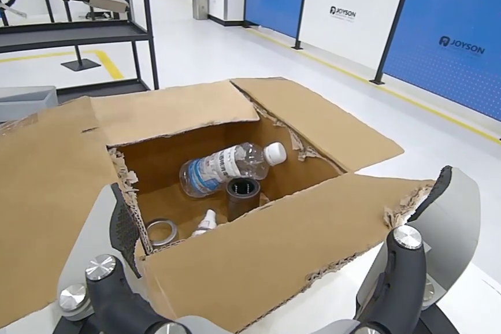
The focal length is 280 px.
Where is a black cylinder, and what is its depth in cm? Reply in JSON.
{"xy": [244, 200], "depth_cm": 40.0}
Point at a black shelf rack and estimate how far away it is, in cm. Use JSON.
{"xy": [41, 33], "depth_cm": 119.6}
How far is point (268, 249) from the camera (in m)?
0.237
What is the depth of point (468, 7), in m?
2.314
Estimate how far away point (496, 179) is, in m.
1.851
